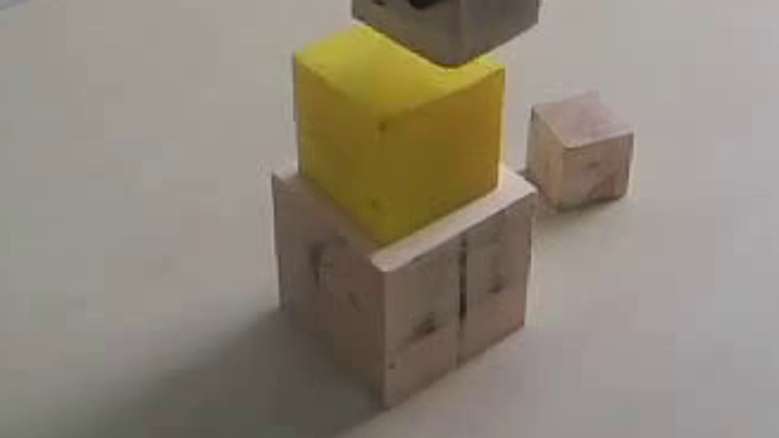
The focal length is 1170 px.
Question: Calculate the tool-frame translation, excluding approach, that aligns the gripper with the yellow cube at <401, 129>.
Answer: 0.3cm left; 9.1cm down

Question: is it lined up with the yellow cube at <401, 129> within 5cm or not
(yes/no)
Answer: no

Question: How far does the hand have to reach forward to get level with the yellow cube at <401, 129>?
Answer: 29.2cm

